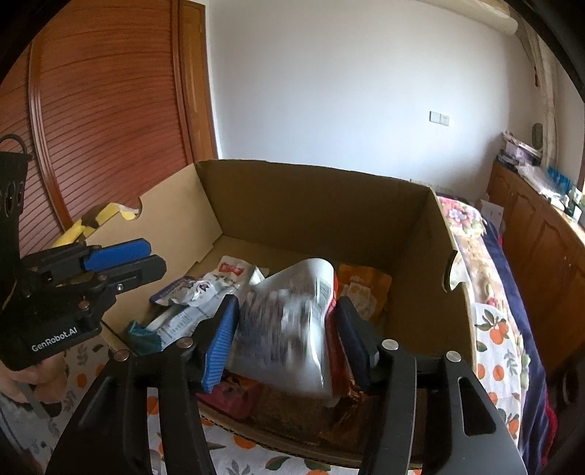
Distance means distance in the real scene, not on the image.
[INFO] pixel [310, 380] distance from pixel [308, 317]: 3.0 cm
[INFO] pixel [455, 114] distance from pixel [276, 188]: 182.3 cm
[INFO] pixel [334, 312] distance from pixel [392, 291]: 15.8 cm
